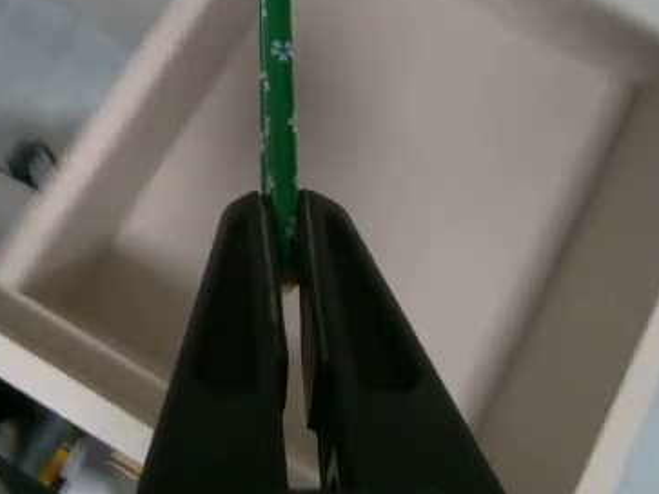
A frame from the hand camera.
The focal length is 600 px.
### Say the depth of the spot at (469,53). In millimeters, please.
509 millimeters

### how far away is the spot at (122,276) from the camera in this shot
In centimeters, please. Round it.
45 centimeters

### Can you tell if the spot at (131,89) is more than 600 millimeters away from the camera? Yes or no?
No

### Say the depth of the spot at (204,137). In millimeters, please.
477 millimeters

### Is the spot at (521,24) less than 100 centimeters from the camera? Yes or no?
Yes

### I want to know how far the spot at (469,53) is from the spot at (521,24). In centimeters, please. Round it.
5 centimeters

